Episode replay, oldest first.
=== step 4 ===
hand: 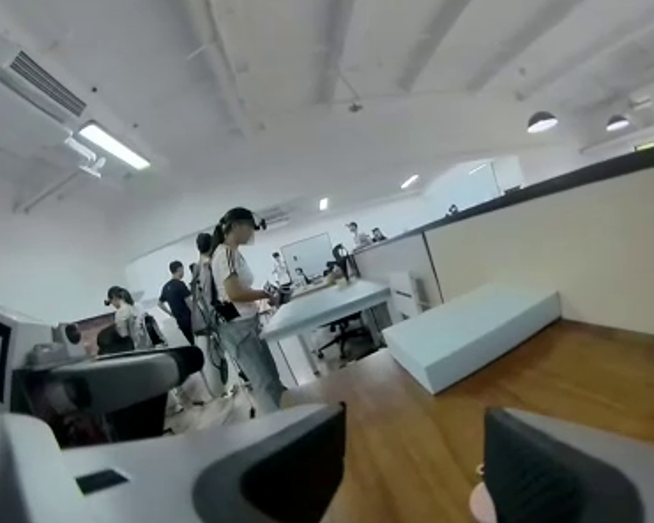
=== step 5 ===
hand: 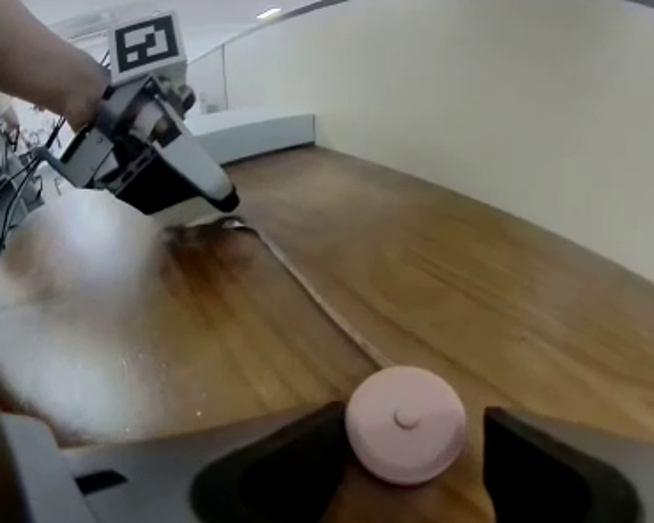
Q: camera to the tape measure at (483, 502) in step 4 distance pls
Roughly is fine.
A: 16cm or so.
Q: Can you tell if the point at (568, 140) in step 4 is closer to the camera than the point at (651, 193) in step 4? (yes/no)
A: no
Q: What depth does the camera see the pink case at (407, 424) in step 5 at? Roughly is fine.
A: That's 9cm.
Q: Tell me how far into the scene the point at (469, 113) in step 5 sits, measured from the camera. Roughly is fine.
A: 26cm from the camera.
